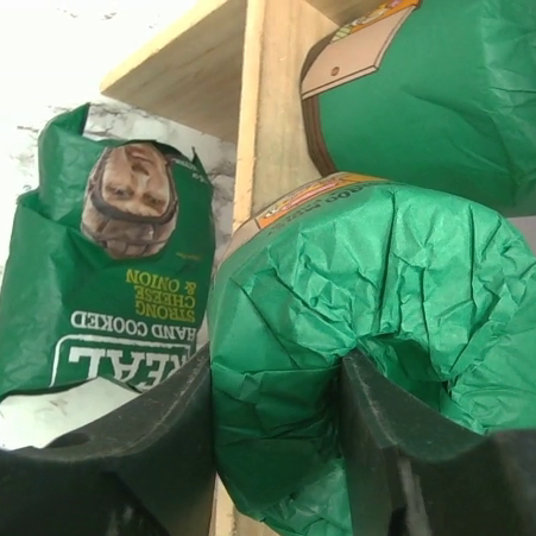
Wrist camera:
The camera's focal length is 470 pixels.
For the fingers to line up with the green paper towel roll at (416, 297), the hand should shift 3.8 centimeters to the right.
